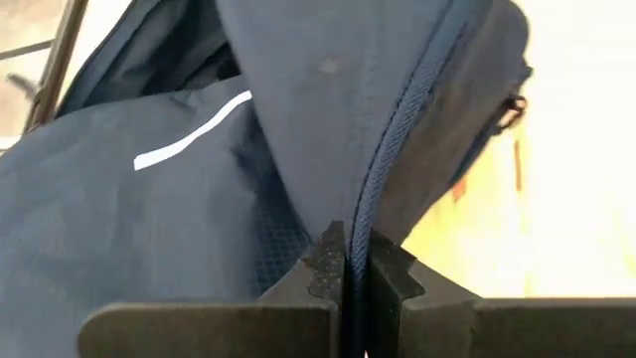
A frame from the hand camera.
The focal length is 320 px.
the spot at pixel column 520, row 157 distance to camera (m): 0.244
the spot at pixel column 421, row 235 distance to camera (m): 0.254
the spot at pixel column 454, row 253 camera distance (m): 0.243
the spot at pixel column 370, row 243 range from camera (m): 0.083
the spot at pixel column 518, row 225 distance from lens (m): 0.233
